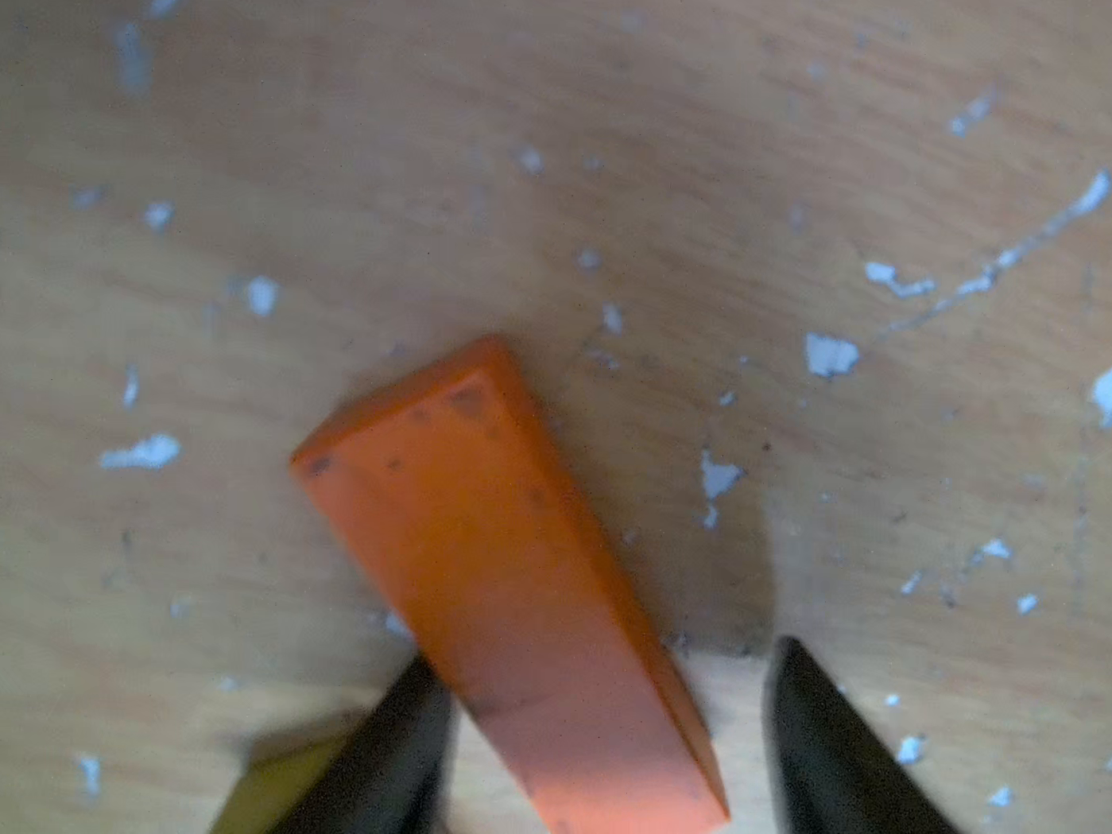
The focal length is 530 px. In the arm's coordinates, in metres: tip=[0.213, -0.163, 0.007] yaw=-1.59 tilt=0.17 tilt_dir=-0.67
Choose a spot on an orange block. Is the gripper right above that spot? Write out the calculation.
Orange block: pixel (506, 582)
Where the gripper would land: (602, 665)
Error right in the image ≈ -0.015 m
Error up in the image ≈ 0.028 m
Image right, in the arm's axes = (cos(yaw), sin(yaw)) = (cos(-1.59), sin(-1.59)) = (-0.019, -1.000)
Image up, in the arm's axes = (-sin(yaw), cos(yaw)) = (1.000, -0.019)
Move = error right · image right + error up · image up = -0.015 · (-0.019, -1.000) + 0.028 · (1.000, -0.019) = (0.028, 0.014) m
Goal = tip + move = (0.213, -0.163) + (0.028, 0.014) = (0.241, -0.149) m
Distance to move = √(0.028² + 0.014²) = 0.031 m
Lined up (within 0.02 m)? 0.031 ≥ 0.02, so no
